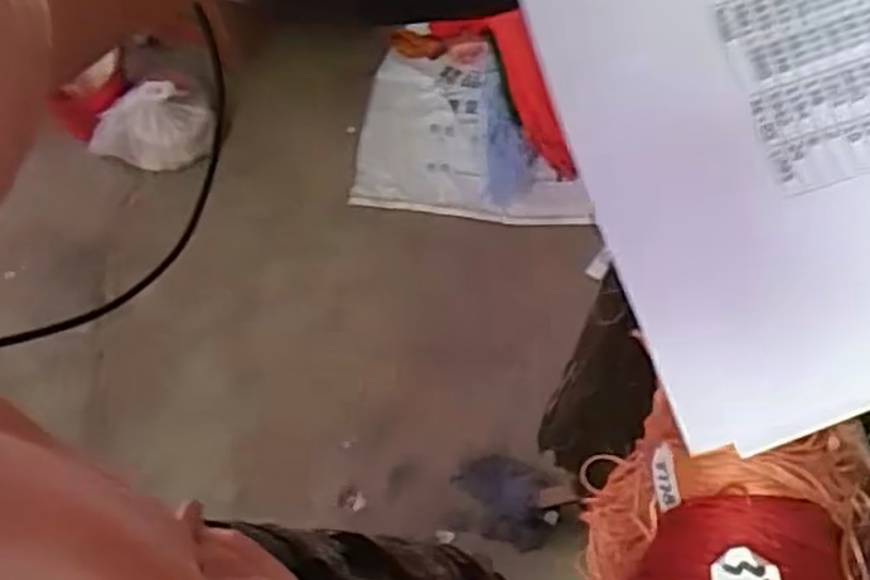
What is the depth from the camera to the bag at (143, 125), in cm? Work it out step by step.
Edges: (94, 129), (214, 129)
Physical size across the line of sight ≈ 21.3 cm
Size in pixels = 214 - 94 = 120 px
Focal length ≈ 860 px
Distance = focal length · physical size / size in pixels = 860 · 21.3 / 120 = 152.7 cm
